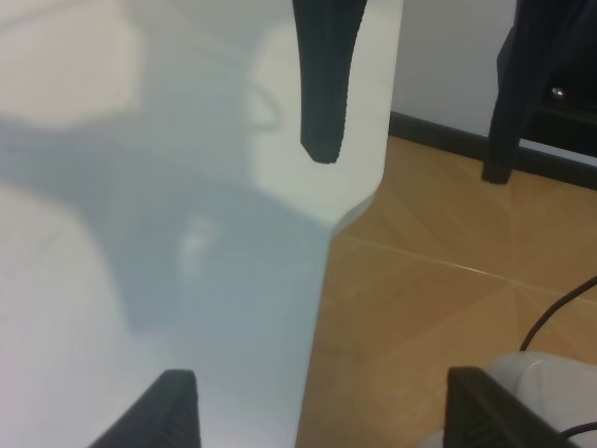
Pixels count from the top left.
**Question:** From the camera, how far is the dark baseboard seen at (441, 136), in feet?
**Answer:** 5.3 feet.

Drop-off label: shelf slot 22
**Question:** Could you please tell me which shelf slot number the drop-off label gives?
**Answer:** The label gives shelf slot 22.

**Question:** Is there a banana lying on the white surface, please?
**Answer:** No, there isn't.

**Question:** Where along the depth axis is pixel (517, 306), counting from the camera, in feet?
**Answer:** 4.6 feet.

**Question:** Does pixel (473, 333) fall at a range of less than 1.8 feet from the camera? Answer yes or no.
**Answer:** No.

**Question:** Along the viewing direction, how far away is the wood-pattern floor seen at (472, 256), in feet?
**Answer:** 4.7 feet.

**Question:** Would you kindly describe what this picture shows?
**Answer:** Dark gripper parts reach in from the edges of the view over a white surface with a rounded corner, with a brown wood-pattern floor, a dark baseboard and a pale wall beyond it.

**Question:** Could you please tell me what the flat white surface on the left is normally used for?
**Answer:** Placing things on

